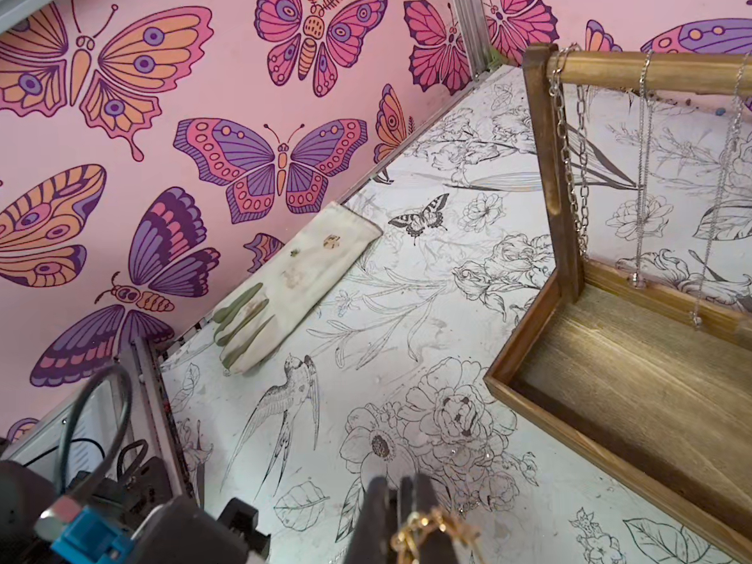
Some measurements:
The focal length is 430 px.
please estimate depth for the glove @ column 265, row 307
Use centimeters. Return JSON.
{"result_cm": 58.3}
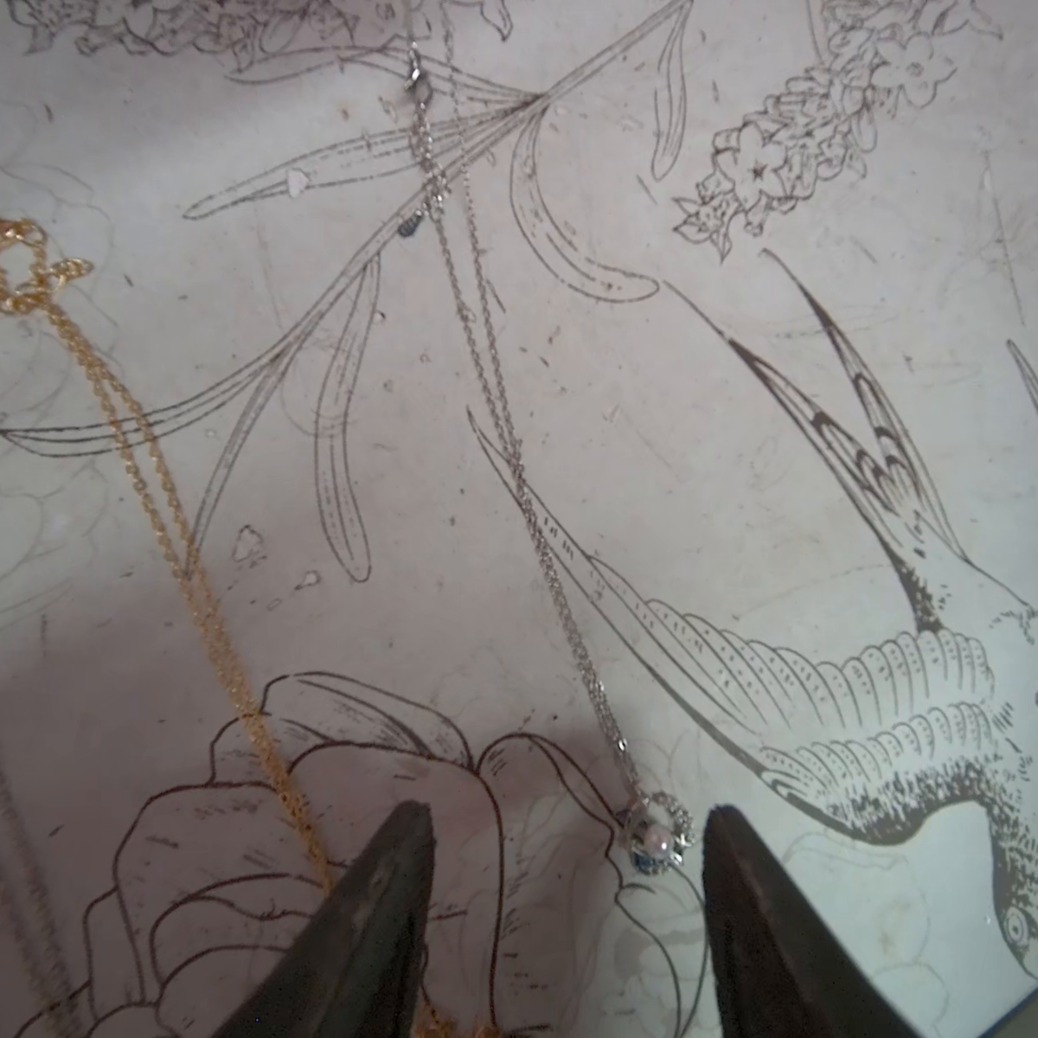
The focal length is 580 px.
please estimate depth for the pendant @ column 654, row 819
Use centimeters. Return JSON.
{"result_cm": 11.9}
